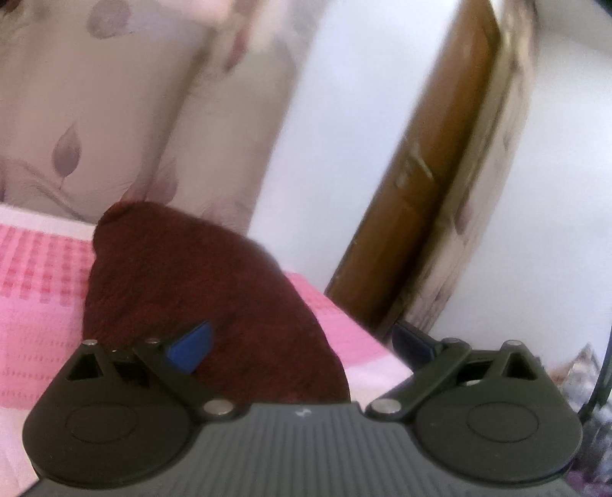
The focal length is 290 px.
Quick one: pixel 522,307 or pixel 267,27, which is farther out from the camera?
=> Pixel 522,307
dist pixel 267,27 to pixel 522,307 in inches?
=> ~60.0 inches
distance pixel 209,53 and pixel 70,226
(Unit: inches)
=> ~14.6 inches
